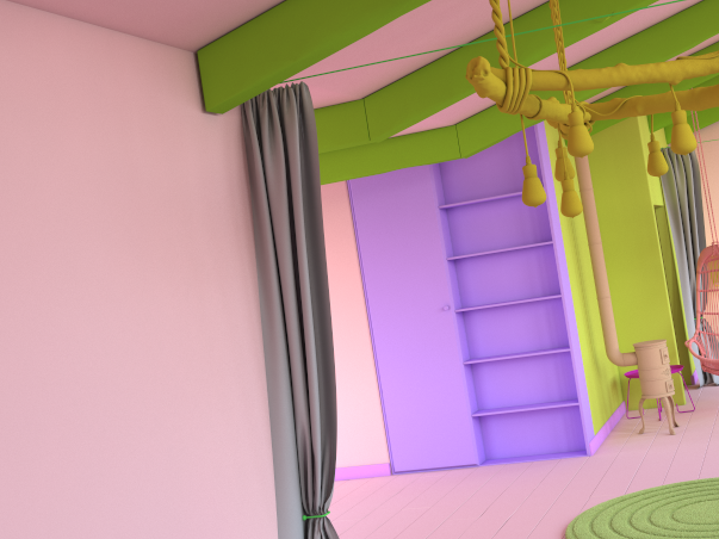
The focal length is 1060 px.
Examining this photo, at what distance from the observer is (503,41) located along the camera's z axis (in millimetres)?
4077

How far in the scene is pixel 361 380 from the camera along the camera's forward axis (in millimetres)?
9806

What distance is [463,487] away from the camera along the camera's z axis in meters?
8.68

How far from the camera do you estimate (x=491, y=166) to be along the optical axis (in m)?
9.48

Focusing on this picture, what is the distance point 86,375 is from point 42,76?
1056 millimetres

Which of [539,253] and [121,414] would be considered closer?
[121,414]

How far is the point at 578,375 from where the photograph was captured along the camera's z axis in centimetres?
910

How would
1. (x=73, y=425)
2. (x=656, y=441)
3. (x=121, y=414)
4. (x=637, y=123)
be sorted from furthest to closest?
1. (x=637, y=123)
2. (x=656, y=441)
3. (x=121, y=414)
4. (x=73, y=425)

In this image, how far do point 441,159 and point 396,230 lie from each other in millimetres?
1194

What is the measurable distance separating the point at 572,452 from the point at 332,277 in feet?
8.85

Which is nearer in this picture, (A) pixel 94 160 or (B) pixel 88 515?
(B) pixel 88 515

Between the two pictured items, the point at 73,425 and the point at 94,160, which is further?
the point at 94,160

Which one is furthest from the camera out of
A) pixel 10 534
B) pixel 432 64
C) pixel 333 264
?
pixel 333 264

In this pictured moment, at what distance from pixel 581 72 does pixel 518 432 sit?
5956 millimetres

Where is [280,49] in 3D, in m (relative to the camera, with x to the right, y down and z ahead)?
(-0.34, -0.96, 4.61)

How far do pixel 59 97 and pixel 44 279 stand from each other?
0.68 metres

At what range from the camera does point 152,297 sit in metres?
4.21

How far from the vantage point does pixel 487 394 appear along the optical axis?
9.61 metres

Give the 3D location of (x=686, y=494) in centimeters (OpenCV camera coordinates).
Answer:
(219, 151, 703)

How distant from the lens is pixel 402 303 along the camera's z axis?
960cm

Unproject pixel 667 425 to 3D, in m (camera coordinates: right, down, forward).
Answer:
(2.91, 1.47, 9.89)

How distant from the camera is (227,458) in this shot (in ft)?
14.9

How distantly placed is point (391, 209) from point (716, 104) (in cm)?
506
